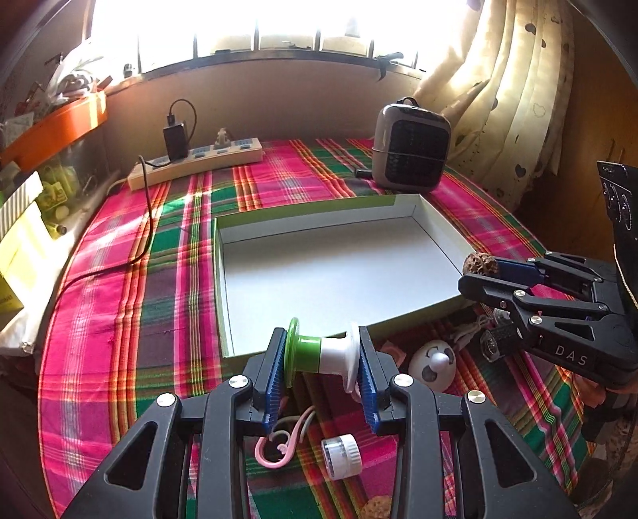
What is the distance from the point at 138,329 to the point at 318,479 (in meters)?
0.184

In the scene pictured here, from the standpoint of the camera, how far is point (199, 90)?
386mm

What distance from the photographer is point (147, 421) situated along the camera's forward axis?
1.90 inches

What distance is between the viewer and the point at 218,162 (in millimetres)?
371

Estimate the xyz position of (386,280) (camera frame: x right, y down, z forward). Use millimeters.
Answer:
(64, 8, 227)

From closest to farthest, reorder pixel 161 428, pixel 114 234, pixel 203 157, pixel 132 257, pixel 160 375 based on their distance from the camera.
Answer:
pixel 161 428 → pixel 160 375 → pixel 132 257 → pixel 114 234 → pixel 203 157

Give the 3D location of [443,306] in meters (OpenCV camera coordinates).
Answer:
(0.100, 0.028, 0.180)

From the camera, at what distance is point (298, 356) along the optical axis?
0.321ft

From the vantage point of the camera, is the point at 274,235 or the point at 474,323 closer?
the point at 474,323

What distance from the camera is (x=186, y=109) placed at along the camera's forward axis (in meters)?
0.407

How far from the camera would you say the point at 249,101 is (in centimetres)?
44.5

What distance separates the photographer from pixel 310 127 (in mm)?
528

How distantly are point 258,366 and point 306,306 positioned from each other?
0.386ft

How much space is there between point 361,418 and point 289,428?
0.159ft

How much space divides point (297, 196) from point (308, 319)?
0.188 meters

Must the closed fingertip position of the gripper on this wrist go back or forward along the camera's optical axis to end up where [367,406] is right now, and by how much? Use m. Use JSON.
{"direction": "back", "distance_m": 0.055}

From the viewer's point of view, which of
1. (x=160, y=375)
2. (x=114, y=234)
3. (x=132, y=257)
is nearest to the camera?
(x=160, y=375)

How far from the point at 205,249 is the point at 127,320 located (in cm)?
11.1

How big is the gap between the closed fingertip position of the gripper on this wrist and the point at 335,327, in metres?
0.061

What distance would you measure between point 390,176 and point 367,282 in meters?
0.193

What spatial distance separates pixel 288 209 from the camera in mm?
243

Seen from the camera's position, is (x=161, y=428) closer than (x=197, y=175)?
Yes

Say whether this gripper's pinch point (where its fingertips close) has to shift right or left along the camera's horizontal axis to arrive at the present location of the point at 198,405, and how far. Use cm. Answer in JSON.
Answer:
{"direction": "left", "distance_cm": 4.0}

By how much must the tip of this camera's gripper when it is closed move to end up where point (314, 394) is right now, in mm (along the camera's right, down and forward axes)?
(-3, 50, 23)

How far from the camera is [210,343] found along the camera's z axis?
17.2cm

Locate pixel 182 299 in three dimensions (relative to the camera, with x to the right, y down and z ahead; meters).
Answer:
(-0.122, 0.025, 0.196)

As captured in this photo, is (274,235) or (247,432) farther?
(274,235)
